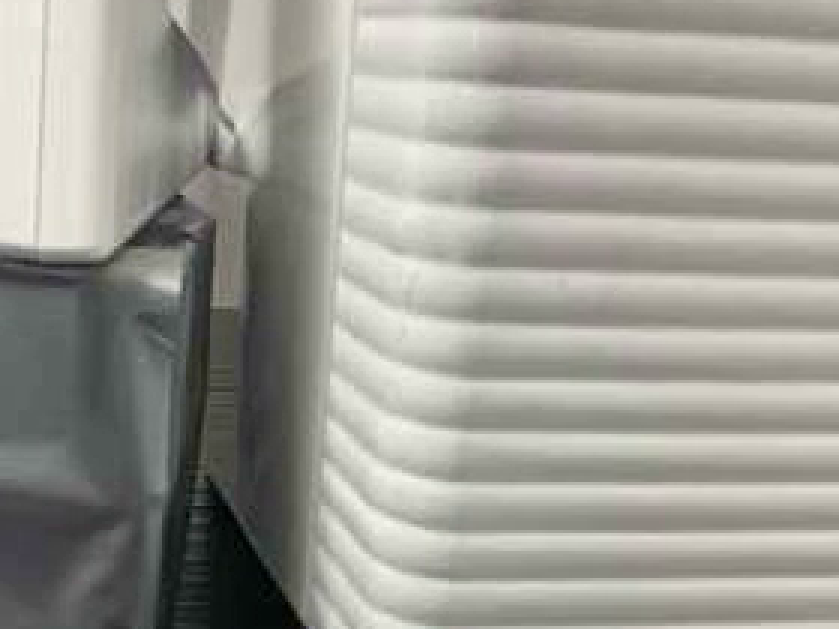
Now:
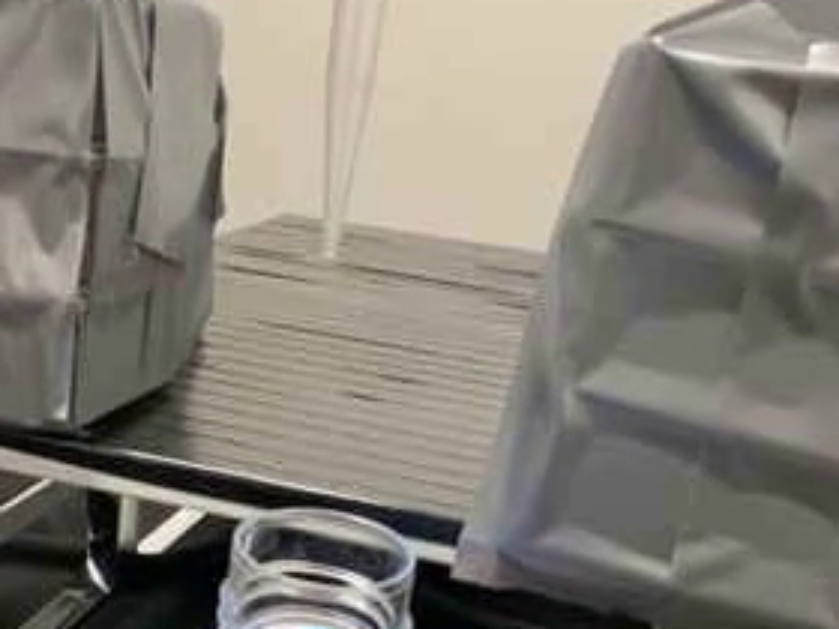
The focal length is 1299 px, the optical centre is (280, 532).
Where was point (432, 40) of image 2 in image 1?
out of view
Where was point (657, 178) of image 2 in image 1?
out of view
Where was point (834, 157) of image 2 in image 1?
out of view
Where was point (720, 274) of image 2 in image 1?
out of view
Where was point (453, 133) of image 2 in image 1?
out of view
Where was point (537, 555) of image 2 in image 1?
out of view
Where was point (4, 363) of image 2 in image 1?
out of view
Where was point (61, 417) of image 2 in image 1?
out of view
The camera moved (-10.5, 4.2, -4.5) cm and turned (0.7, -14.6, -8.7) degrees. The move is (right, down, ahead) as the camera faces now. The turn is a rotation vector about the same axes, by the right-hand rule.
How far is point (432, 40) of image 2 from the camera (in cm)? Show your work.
In image 1: out of view, so can't triangulate
Depth ≈ 78.8 cm
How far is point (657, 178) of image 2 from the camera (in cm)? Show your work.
In image 1: out of view, so can't triangulate
Depth ≈ 26.3 cm
